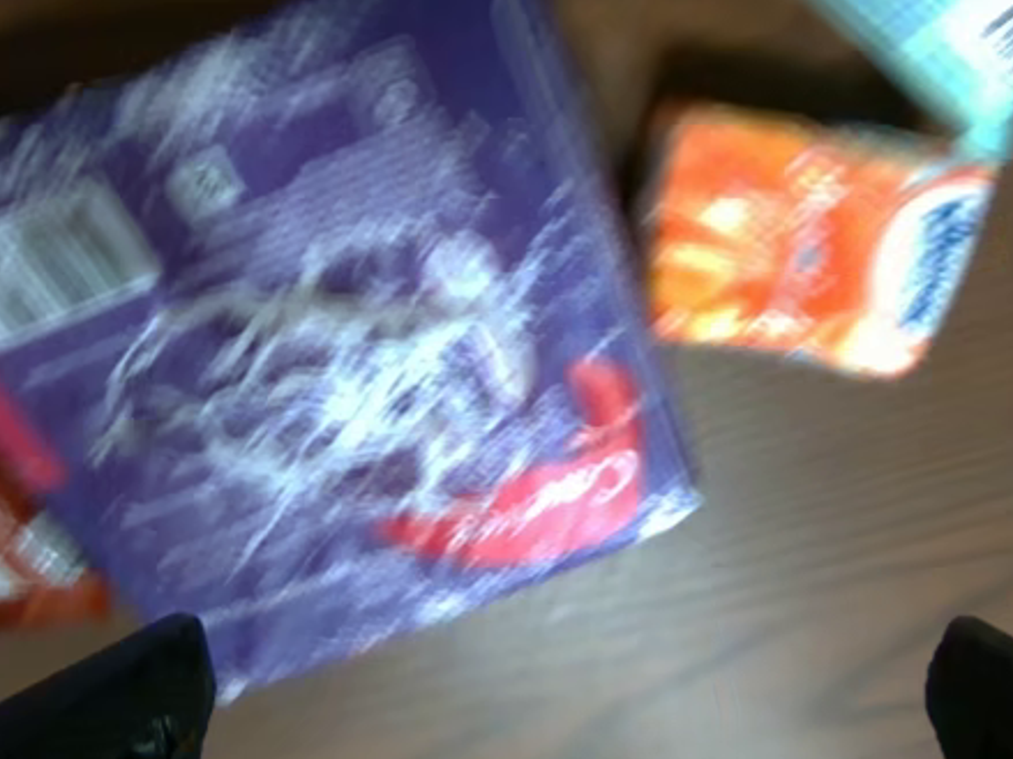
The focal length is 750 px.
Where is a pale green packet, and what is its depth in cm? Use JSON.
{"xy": [965, 35], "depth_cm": 15.8}
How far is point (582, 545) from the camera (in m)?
0.164
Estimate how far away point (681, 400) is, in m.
0.215
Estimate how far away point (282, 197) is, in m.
0.124
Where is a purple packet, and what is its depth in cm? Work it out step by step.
Position in the image: (248, 280)
Edges: (2, 454), (611, 212)
Size in pixels = √((611 − 2)² + (454 − 212)²) = 655 px
Real size ≈ 12.1 cm
Depth = focal length × real size ÷ size in pixels = 750 × 12.1 ÷ 655 = 13.9 cm
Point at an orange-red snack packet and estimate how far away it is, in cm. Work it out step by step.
Position in the image: (818, 220)
Edges: (793, 353), (834, 130)
Size in pixels = √((834 − 793)² + (353 − 130)²) = 227 px
Real size ≈ 5.0 cm
Depth = focal length × real size ÷ size in pixels = 750 × 5.0 ÷ 227 = 16.5 cm
